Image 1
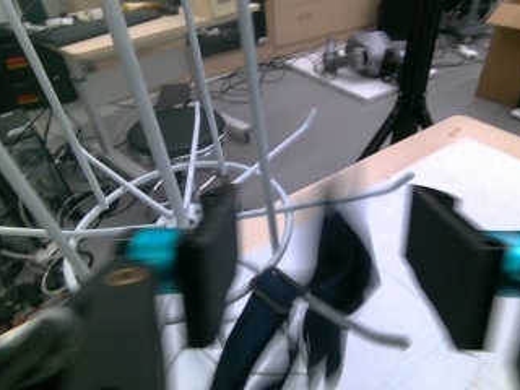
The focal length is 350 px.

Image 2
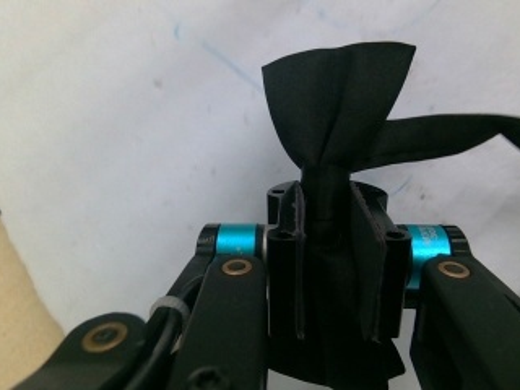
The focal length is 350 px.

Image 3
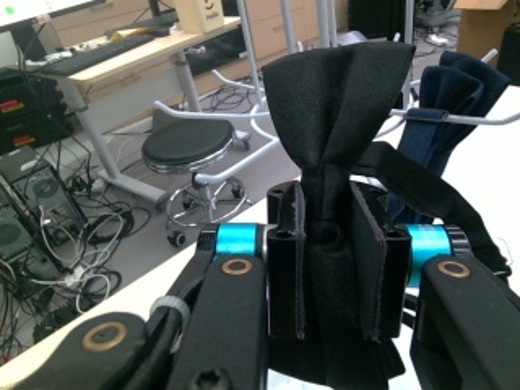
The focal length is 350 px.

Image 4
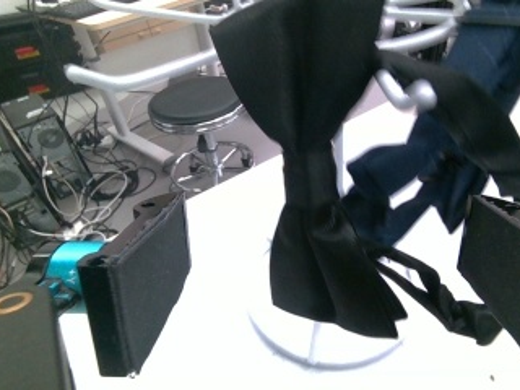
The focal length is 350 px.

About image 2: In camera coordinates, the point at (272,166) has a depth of 6.3 in.
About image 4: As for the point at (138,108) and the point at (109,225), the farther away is the point at (138,108).
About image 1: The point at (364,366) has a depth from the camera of 11.9 in.
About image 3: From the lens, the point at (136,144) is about 88.8 in away.
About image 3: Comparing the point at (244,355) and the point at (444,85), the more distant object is the point at (444,85).
